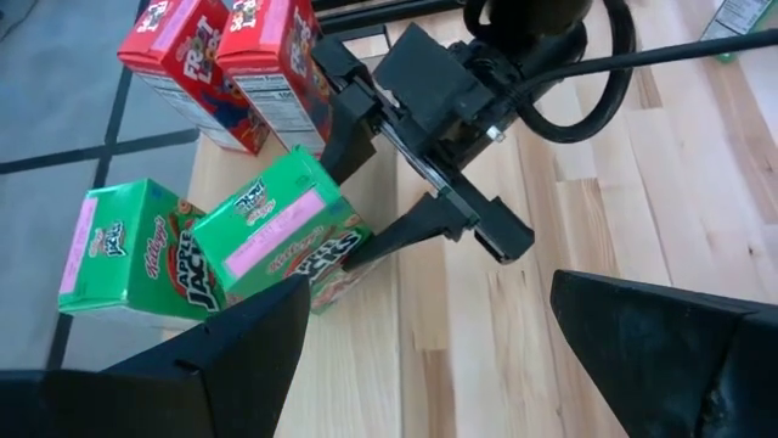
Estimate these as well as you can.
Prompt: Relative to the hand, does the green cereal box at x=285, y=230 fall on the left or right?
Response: left

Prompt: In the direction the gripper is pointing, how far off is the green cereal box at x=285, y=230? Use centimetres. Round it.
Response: 8

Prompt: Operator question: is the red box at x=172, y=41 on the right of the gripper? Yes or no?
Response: no

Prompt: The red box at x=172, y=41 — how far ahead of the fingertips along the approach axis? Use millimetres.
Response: 195

